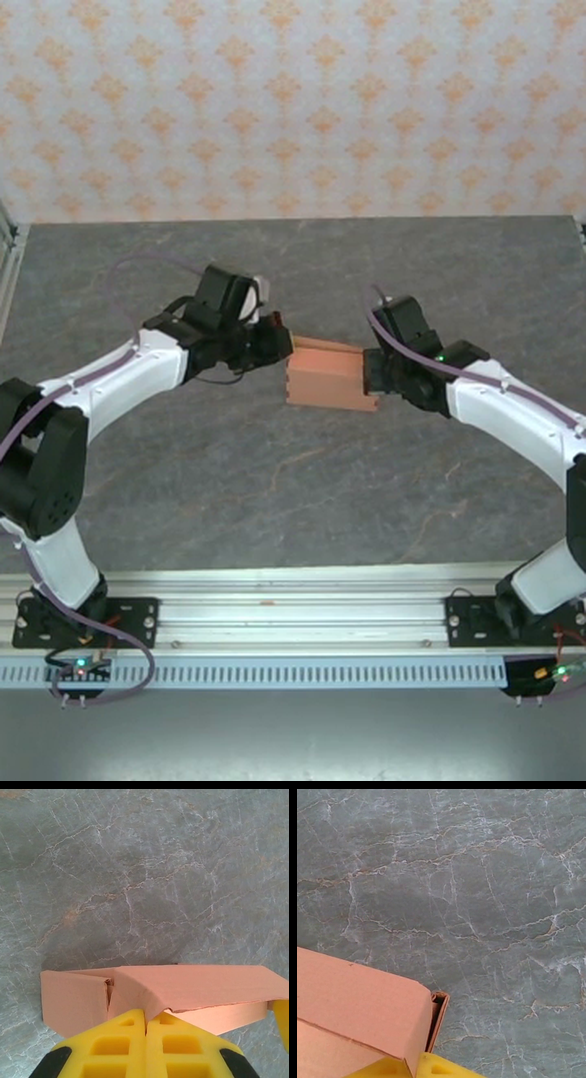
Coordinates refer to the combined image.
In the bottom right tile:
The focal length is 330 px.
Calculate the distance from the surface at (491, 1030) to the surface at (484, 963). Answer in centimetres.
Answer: 4.2 centimetres.
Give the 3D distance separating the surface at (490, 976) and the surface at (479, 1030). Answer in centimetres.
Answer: 3.5 centimetres.
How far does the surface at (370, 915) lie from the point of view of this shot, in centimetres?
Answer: 21.7 centimetres.
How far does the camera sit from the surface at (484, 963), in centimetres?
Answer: 21.1 centimetres.
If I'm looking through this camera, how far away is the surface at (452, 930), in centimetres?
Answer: 21.6 centimetres.
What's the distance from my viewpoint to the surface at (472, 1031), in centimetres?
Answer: 20.1 centimetres.
